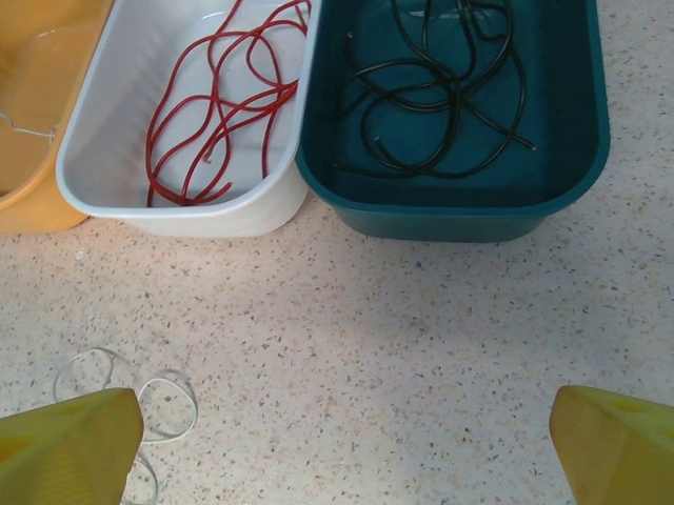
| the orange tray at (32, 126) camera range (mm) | 365 |
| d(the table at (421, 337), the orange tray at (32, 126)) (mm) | 383 |
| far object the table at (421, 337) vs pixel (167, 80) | pixel (167, 80) |
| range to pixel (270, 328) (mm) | 266 |
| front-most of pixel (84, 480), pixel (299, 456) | pixel (84, 480) |
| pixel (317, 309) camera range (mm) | 265 |
